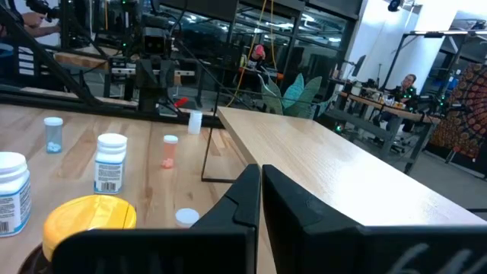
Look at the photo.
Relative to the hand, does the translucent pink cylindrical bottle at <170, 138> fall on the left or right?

left

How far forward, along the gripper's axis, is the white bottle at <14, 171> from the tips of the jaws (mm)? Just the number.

131

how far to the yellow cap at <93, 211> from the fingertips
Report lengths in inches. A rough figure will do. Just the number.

4

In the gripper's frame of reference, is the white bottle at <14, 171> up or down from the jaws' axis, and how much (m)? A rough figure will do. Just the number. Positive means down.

0.07

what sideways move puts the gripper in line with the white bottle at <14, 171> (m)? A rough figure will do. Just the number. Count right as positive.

-0.25

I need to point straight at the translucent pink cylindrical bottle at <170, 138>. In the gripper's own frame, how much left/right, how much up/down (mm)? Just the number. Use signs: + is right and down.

-148, 116

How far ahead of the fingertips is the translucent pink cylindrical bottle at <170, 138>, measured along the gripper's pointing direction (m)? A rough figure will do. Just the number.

0.35

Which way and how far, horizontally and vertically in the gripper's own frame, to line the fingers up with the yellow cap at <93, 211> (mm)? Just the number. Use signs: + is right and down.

-97, 37

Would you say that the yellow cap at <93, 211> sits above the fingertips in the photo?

no

